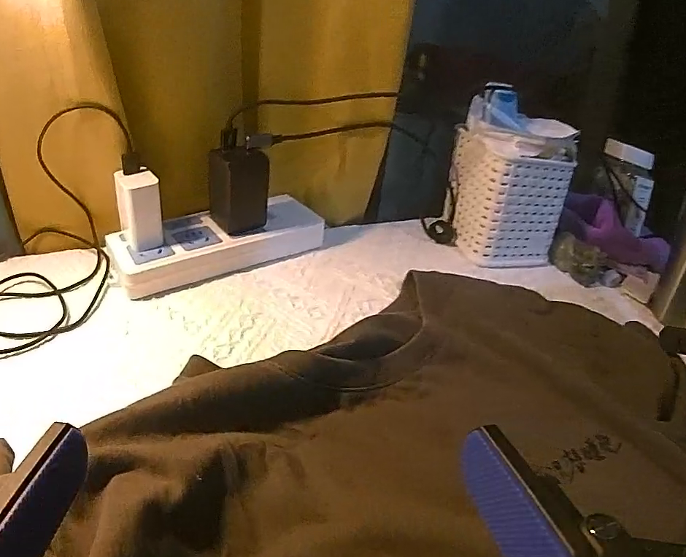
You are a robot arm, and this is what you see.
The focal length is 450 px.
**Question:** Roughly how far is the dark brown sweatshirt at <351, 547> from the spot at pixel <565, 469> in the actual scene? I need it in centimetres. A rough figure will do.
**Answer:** Looks like 14 cm.

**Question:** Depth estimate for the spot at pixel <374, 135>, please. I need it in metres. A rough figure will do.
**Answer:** Its depth is about 0.40 m.

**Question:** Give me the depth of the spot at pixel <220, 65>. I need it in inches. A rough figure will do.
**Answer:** Around 13 in.

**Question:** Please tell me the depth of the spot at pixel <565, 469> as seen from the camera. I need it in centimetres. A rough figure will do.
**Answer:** 23 cm.

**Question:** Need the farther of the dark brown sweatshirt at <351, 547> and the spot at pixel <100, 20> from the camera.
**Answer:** The spot at pixel <100, 20> is the farther one.

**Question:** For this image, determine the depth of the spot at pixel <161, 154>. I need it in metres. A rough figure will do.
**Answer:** That's 0.35 m.

